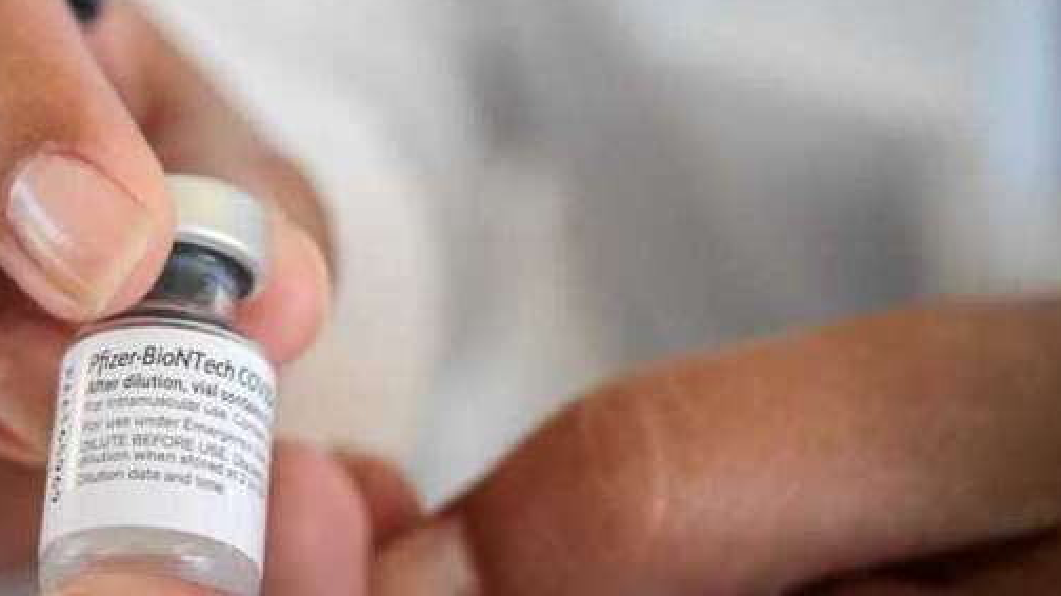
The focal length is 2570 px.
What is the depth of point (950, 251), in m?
0.313
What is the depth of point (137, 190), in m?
0.224
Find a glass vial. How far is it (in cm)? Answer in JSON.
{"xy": [171, 415], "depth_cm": 21.3}
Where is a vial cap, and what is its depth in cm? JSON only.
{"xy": [222, 222], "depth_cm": 22.7}
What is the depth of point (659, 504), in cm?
24.8
